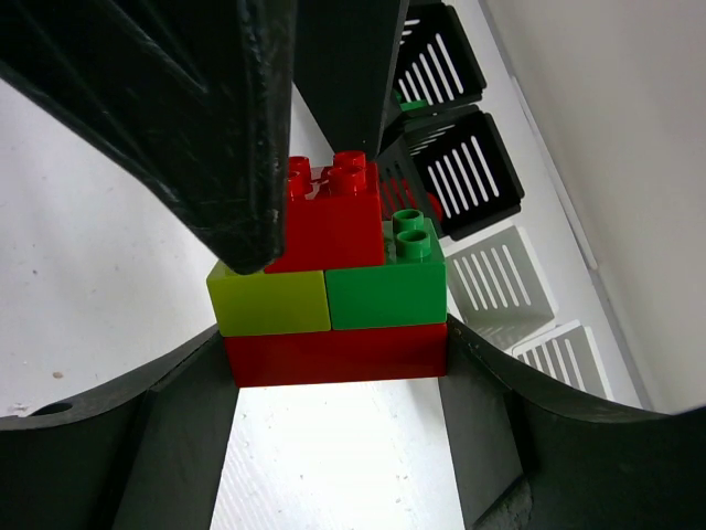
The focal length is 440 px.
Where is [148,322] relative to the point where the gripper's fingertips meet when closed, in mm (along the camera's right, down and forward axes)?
(-143, 20, 161)

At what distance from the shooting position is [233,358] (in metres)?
0.13

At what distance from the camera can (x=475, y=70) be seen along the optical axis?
32.1 centimetres

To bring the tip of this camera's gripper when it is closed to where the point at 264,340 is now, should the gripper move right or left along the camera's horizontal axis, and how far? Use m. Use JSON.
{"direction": "left", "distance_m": 0.021}

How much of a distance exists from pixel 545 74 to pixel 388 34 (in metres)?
0.44

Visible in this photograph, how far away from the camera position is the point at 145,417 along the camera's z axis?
78 mm

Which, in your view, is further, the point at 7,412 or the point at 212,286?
the point at 7,412

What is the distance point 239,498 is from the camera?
31.4cm

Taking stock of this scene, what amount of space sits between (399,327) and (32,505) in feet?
0.28

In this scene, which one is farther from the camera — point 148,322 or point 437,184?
point 437,184

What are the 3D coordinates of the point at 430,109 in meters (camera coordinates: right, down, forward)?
(0.052, -0.109, 0.300)

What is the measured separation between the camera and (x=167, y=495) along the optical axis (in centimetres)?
8.6

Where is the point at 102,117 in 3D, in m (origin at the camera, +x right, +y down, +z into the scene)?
(-0.040, -0.024, 0.068)

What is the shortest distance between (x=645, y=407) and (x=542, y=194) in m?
0.27

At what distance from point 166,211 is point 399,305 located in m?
0.27

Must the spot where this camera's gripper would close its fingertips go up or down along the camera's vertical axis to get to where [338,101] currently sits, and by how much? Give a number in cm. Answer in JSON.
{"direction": "up", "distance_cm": 7.6}

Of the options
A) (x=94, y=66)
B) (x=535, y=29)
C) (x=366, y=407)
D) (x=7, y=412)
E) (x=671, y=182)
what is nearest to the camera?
(x=94, y=66)

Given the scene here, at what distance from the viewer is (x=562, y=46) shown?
18.06 inches

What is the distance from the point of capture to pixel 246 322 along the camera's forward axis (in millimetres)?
121

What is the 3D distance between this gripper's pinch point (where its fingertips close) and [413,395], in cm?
25.2

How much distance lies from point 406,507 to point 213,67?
379 millimetres

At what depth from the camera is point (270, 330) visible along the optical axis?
0.400 ft

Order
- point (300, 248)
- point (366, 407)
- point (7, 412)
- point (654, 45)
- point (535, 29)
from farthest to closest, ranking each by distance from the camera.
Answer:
1. point (535, 29)
2. point (654, 45)
3. point (366, 407)
4. point (7, 412)
5. point (300, 248)

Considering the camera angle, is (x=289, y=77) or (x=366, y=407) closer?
(x=289, y=77)

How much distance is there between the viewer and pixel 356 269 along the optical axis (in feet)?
0.37

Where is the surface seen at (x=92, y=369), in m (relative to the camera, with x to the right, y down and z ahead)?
(-0.178, 0.068, 0.293)
